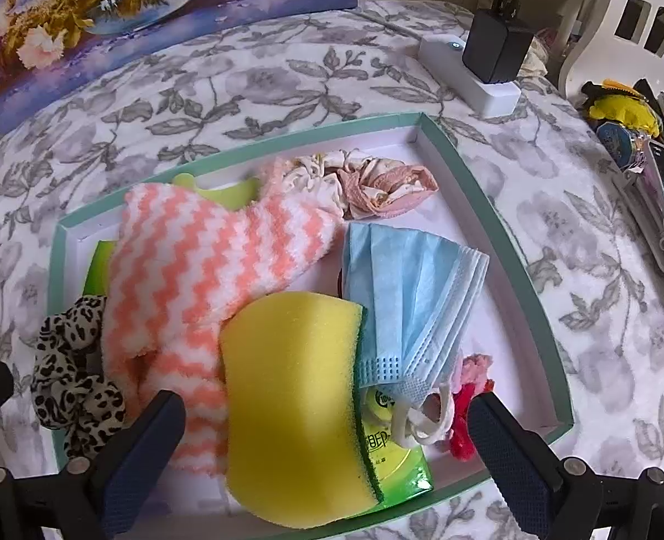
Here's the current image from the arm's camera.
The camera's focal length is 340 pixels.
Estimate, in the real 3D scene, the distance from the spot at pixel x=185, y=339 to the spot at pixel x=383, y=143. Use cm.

19.1 cm

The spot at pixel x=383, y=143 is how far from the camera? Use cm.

24.1 cm

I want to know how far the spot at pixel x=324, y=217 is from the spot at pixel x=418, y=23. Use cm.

36.0 cm

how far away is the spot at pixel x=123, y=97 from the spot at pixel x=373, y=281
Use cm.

36.2 cm

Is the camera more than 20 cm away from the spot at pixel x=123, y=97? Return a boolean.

true

